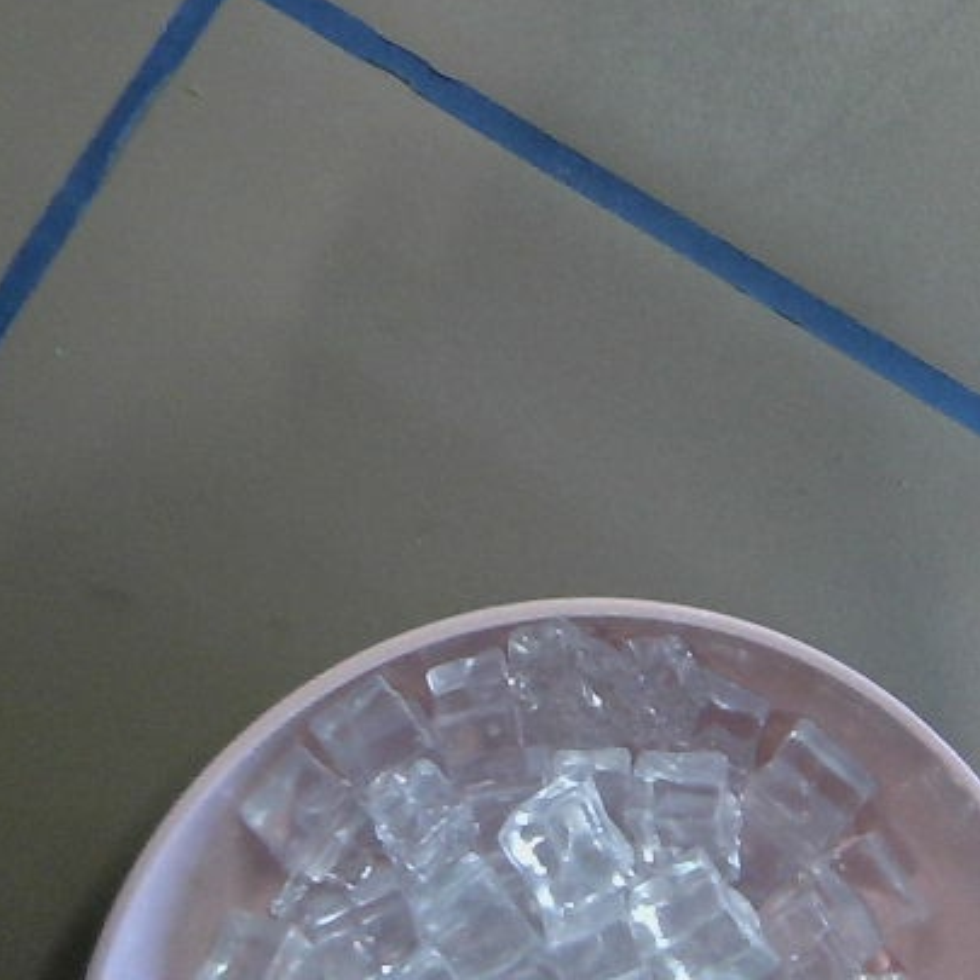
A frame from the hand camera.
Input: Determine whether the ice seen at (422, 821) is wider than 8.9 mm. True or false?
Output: true
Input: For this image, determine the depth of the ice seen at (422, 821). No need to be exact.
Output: about 0.24 m
